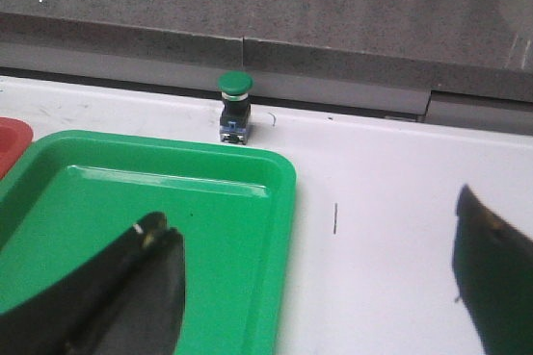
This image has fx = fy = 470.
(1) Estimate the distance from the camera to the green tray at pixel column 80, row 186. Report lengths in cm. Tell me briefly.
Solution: It's 46.5 centimetres away.
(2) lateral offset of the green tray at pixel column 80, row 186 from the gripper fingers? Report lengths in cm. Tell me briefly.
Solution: It's 22.4 centimetres to the left.
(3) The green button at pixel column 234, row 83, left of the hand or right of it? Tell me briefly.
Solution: Easy: left.
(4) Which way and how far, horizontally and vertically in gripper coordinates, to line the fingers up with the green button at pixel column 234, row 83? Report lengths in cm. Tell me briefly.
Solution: You'd move 8.1 centimetres to the left and 7.6 centimetres down.
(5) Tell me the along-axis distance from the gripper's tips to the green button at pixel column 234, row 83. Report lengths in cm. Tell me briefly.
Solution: 38.3 centimetres from the fingertips.
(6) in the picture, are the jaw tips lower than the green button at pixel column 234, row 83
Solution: Yes.
